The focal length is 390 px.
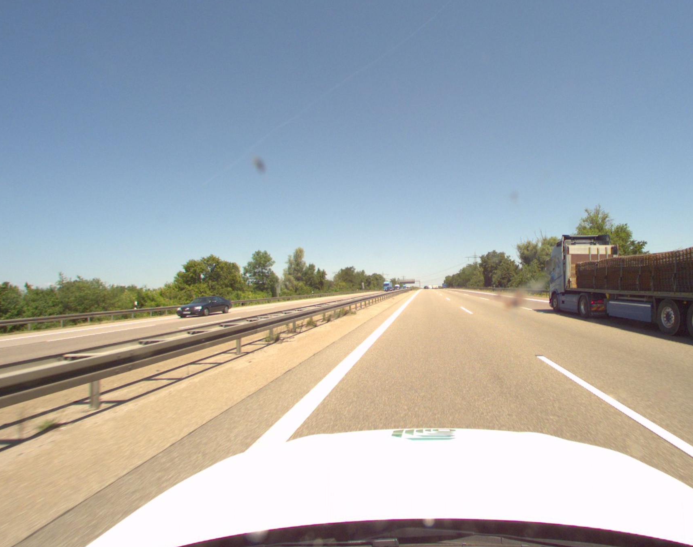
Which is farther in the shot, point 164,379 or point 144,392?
point 164,379

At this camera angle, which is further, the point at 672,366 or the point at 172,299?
the point at 172,299

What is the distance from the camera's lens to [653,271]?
10496mm

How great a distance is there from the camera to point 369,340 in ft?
34.8

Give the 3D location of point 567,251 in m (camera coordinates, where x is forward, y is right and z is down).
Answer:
(17.38, 10.68, -1.07)

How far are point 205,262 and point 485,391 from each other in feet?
178

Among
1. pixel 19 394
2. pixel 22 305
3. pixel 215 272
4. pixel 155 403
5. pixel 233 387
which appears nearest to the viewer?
pixel 19 394

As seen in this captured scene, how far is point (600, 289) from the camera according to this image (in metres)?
13.8

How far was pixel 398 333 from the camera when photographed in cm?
1196

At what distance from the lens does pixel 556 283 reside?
19076mm

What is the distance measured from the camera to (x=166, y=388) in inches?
260

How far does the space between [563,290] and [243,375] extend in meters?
16.2

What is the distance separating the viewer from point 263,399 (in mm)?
5536

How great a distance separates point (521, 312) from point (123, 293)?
34.4 m

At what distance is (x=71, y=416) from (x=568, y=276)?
18181mm

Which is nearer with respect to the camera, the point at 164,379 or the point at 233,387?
the point at 233,387

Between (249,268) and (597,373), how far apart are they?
7510 cm

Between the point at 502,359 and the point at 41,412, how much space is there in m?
7.07

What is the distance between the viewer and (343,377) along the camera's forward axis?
650cm

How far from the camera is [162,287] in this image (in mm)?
48694

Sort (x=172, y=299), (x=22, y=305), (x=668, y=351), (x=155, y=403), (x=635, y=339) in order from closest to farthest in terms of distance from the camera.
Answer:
(x=155, y=403)
(x=668, y=351)
(x=635, y=339)
(x=22, y=305)
(x=172, y=299)

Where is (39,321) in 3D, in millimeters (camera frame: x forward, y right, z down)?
(26266, -17188, 2749)

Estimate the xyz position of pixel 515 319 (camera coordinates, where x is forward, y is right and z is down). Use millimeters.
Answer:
(15440, 7093, 1892)
